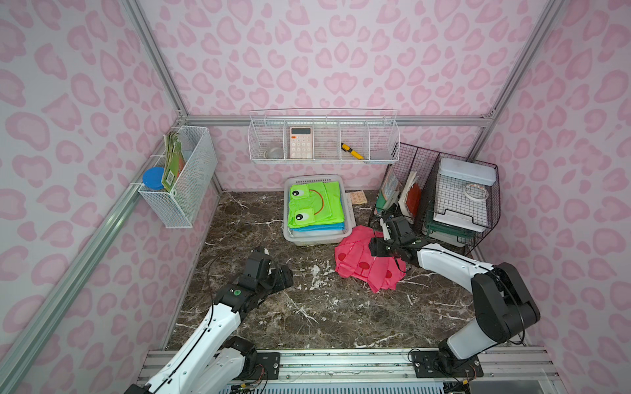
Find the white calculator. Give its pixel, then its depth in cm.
(301, 145), 95.9 cm
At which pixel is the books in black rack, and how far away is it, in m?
(409, 202), 1.076 m
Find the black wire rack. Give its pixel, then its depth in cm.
(457, 198), 91.4 cm
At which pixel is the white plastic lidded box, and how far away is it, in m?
(458, 199), 0.907 m
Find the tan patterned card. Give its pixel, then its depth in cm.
(357, 197), 119.1 cm
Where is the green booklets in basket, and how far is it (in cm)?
(175, 159), 74.3 cm
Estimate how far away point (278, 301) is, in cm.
88.3
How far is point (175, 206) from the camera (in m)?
0.740
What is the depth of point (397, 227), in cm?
73.2
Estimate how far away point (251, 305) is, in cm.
57.9
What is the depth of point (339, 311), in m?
0.854
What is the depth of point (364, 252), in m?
0.984
